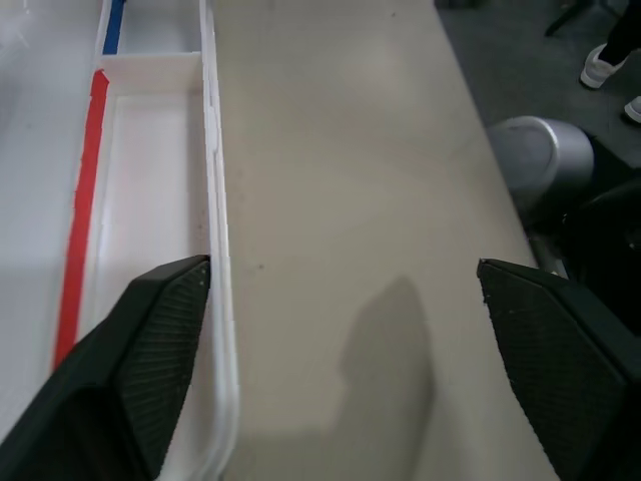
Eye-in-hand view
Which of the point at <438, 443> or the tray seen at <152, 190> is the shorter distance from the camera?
the point at <438, 443>
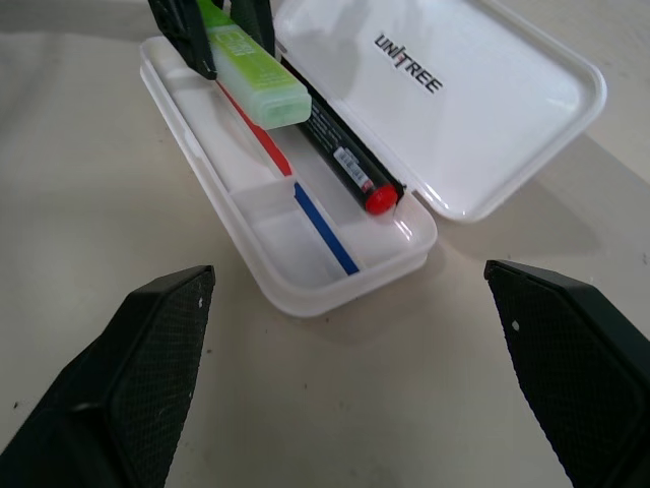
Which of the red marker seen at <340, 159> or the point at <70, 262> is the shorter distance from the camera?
the point at <70, 262>
